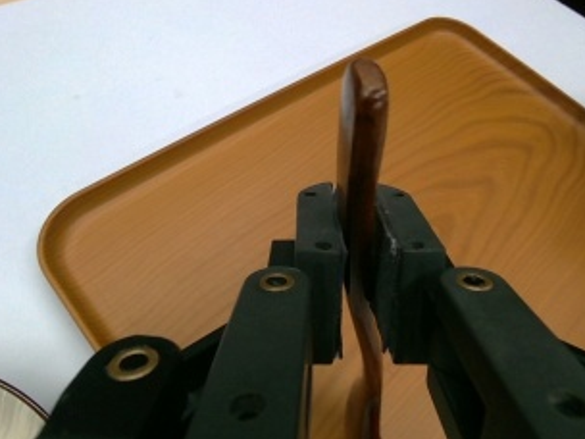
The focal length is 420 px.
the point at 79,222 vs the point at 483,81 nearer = point at 79,222
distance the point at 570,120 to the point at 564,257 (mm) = 143
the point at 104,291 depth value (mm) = 211
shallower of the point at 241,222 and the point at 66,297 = point at 66,297
